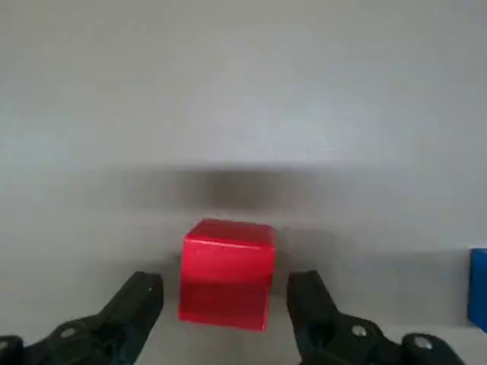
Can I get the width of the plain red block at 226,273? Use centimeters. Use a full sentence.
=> In reality, the plain red block at 226,273 is 4.9 cm wide.
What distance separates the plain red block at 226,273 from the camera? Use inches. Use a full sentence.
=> The plain red block at 226,273 appears at a camera distance of 6.1 in.
